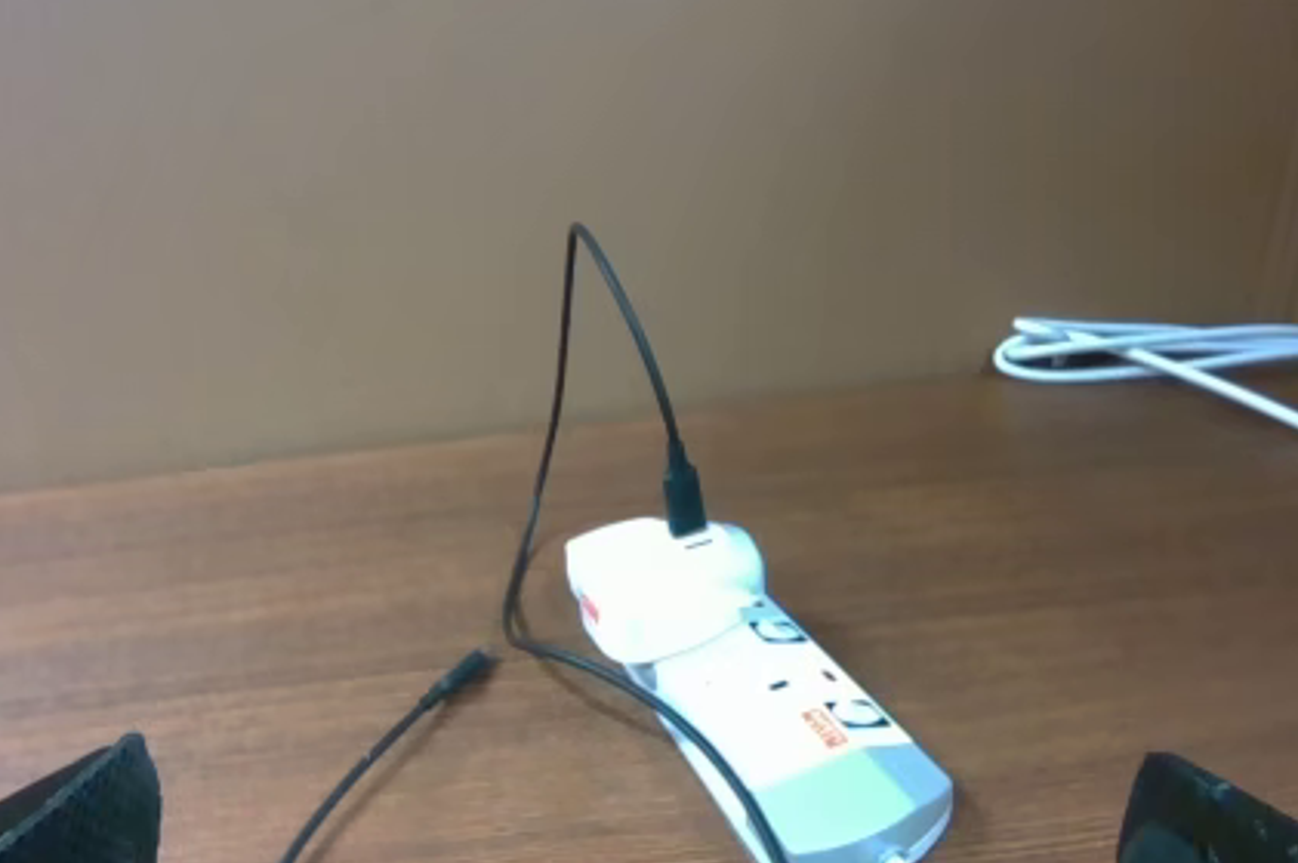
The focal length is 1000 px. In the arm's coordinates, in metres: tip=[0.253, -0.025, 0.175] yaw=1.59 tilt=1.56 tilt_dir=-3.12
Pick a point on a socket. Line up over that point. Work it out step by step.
Socket: at (766, 710)
Spot straight below the gripper: below the picture
Error right in the picture ≈ 0.031 m
Error up in the picture ≈ 0.197 m
Picture right, in the arm's axes = (cos(yaw), sin(yaw)) = (cos(1.59), sin(1.59)) = (-0.019, 1.000)
Picture up, in the arm's axes = (-sin(yaw), cos(yaw)) = (-1.000, -0.019)
Move = error right * picture right + error up * picture up = 0.031 * (-0.019, 1.000) + 0.197 * (-1.000, -0.019) = (-0.198, 0.027) m
Target = tip + move = (0.253, -0.025) + (-0.198, 0.027) = (0.055, 0.002) m
Distance to move = sqrt((-0.198)^2 + 0.027^2) = 0.200 m
Already lined up (within 0.02 m)? 0.200 >= 0.02, so no
